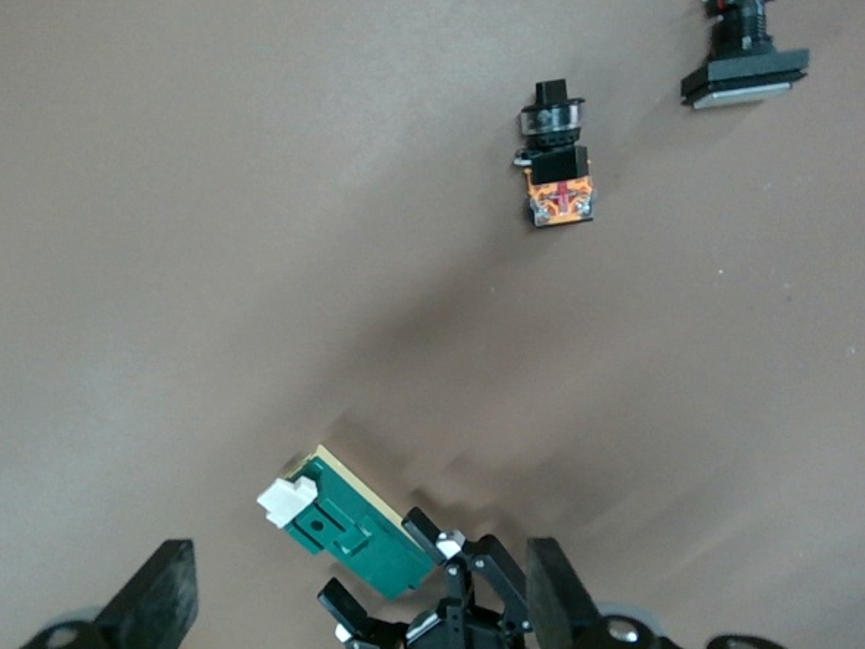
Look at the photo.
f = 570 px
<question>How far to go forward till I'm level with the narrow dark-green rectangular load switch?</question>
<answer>20.3 cm</answer>
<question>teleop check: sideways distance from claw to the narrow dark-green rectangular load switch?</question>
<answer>left by 3.4 cm</answer>
